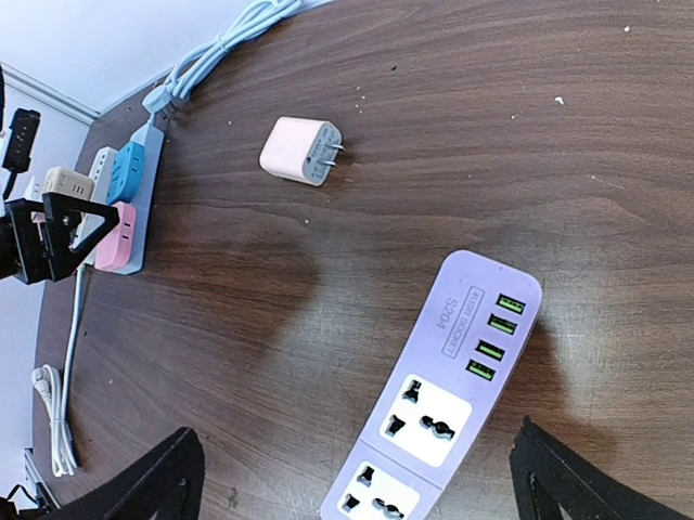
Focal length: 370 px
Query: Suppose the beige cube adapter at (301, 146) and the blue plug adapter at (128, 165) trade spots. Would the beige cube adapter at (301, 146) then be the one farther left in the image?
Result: yes
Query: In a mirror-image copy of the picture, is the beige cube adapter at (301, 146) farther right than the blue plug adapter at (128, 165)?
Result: no
